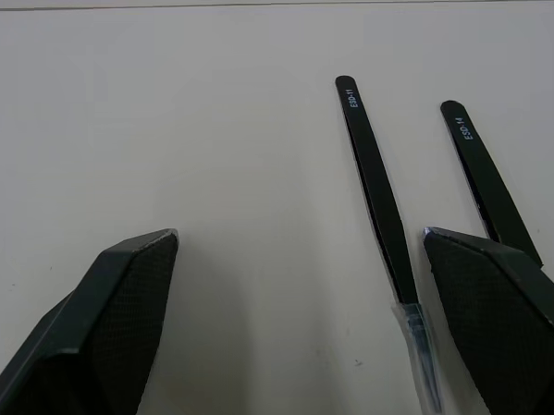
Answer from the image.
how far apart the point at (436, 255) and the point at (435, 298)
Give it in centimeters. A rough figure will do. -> 1 centimeter.
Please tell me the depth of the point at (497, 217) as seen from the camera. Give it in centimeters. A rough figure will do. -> 11 centimeters.
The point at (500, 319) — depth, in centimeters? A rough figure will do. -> 7 centimeters.
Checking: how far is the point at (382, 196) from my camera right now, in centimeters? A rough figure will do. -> 11 centimeters.
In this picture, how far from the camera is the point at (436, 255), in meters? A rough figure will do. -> 0.10 meters.
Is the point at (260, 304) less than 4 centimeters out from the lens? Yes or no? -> No.
